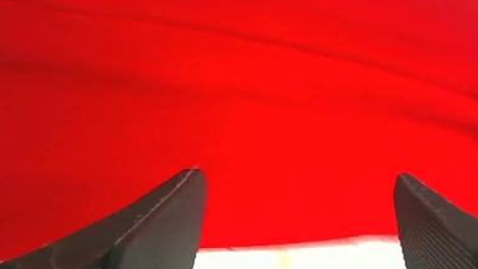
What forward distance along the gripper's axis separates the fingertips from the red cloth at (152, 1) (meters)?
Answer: Approximately 0.093 m.
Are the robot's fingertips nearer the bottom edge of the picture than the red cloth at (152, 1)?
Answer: Yes.
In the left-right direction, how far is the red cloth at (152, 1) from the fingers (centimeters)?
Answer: Left by 6.3 cm.
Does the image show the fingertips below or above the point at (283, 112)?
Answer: Below.
